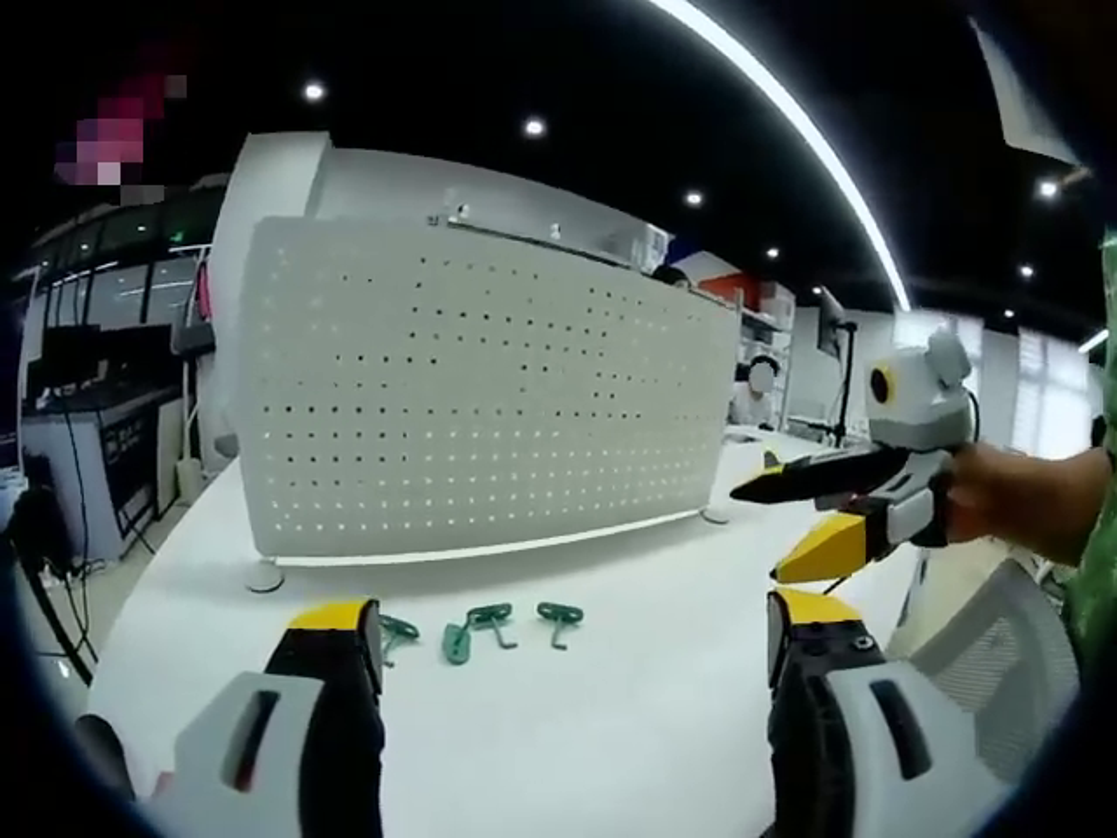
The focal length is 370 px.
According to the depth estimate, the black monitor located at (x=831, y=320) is 165.2 cm from the camera.
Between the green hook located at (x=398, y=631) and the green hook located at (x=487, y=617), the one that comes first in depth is the green hook located at (x=398, y=631).
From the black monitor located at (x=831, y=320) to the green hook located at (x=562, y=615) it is 216.5 cm.
